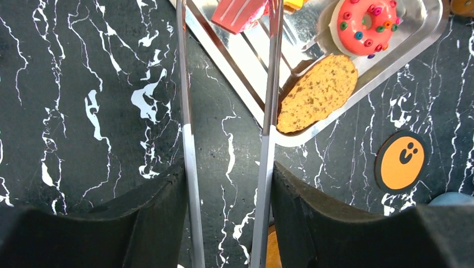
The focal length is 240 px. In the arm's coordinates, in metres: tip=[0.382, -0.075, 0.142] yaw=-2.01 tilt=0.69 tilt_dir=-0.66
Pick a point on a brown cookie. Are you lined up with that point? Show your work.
Brown cookie: pixel (321, 91)
Spot straight below the gripper: (209, 128)
Offset right in the picture ≈ 0.119 m
Offset up in the picture ≈ 0.041 m
Picture right, in the arm's axes = (cos(yaw), sin(yaw)) = (cos(-2.01), sin(-2.01)) = (-0.425, -0.905)
Picture up, in the arm's axes = (-sin(yaw), cos(yaw)) = (0.905, -0.425)
Move = offset right · picture right + offset up · picture up = 0.119 · (-0.425, -0.905) + 0.041 · (0.905, -0.425) = (-0.013, -0.125) m
New position = tip + move = (0.382, -0.075) + (-0.013, -0.125) = (0.369, -0.200) m
Distance to move = √((-0.013)² + (-0.125)²) = 0.126 m
Lined up (within 0.02 m)? 0.126 ≥ 0.02, so no
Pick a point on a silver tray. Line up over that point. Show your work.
Silver tray: pixel (237, 52)
Spot straight below the gripper: (209, 128)
Offset right in the picture ≈ 0.031 m
Offset up in the picture ≈ 0.082 m
Picture right, in the arm's axes = (cos(yaw), sin(yaw)) = (cos(-2.01), sin(-2.01)) = (-0.425, -0.905)
Picture up, in the arm's axes = (-sin(yaw), cos(yaw)) = (0.905, -0.425)
Move = offset right · picture right + offset up · picture up = 0.031 · (-0.425, -0.905) + 0.082 · (0.905, -0.425) = (0.061, -0.063) m
New position = tip + move = (0.382, -0.075) + (0.061, -0.063) = (0.443, -0.138) m
Distance to move = √(0.061² + (-0.063)²) = 0.088 m
Lined up before moving (within 0.02 m)? 0.088 ≥ 0.02, so no
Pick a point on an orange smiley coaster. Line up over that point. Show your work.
Orange smiley coaster: pixel (402, 156)
Spot straight below the gripper: (209, 128)
Offset right in the picture ≈ 0.258 m
Offset up in the picture ≈ -0.044 m
Picture right, in the arm's axes = (cos(yaw), sin(yaw)) = (cos(-2.01), sin(-2.01)) = (-0.425, -0.905)
Picture up, in the arm's axes = (-sin(yaw), cos(yaw)) = (0.905, -0.425)
Move = offset right · picture right + offset up · picture up = 0.258 · (-0.425, -0.905) + (-0.044) · (0.905, -0.425) = (-0.149, -0.215) m
New position = tip + move = (0.382, -0.075) + (-0.149, -0.215) = (0.233, -0.290) m
Distance to move = √((-0.149)² + (-0.215)²) = 0.262 m
Lined up before moving (within 0.02 m)? 0.262 ≥ 0.02, so no
